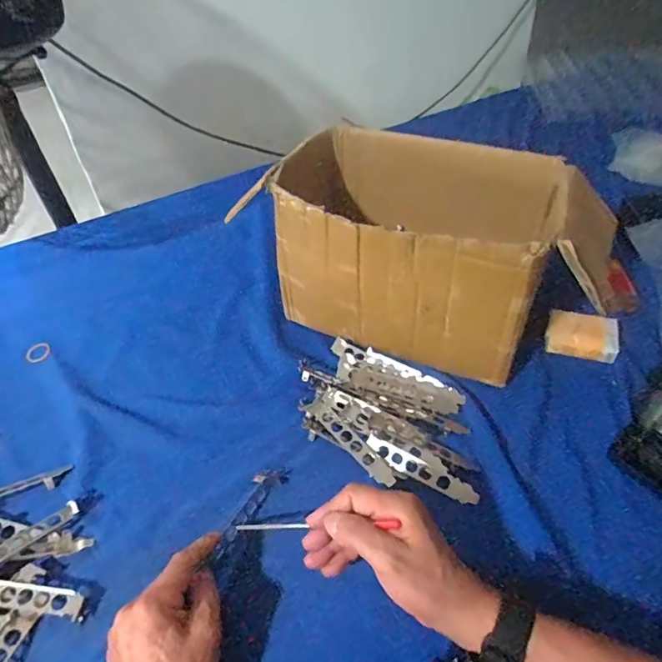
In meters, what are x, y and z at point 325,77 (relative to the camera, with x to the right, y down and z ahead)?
(-0.015, -0.709, 1.397)

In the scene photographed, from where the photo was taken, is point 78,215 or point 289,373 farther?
point 78,215

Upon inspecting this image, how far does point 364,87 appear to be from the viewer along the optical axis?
55.28 inches

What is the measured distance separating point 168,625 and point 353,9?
138.4cm

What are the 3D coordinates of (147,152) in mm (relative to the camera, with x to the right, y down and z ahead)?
(-411, -401, 1123)

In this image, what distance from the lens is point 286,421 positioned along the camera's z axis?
0.55 meters

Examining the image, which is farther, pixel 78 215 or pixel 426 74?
pixel 426 74

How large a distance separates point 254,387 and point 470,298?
266 mm

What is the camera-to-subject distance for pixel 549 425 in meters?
0.54

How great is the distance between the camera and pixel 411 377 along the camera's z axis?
0.58 metres

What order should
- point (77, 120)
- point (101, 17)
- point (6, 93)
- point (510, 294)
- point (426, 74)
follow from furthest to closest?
point (426, 74)
point (77, 120)
point (101, 17)
point (6, 93)
point (510, 294)

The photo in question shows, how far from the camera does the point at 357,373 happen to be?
57.6 centimetres

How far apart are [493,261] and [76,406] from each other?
494 mm

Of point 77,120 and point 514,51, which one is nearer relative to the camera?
point 77,120

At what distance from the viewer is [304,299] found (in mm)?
605

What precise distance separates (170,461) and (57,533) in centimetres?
11.9

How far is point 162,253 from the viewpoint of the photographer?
0.79 m

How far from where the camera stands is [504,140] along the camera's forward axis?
1260 millimetres

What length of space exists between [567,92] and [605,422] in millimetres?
864

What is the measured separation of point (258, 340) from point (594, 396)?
0.40 meters

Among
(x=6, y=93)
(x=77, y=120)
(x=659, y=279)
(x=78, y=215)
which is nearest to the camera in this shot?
(x=659, y=279)

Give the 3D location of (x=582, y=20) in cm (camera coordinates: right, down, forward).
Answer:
(55.1, -68.0, 109.6)

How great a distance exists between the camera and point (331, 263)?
53.3cm
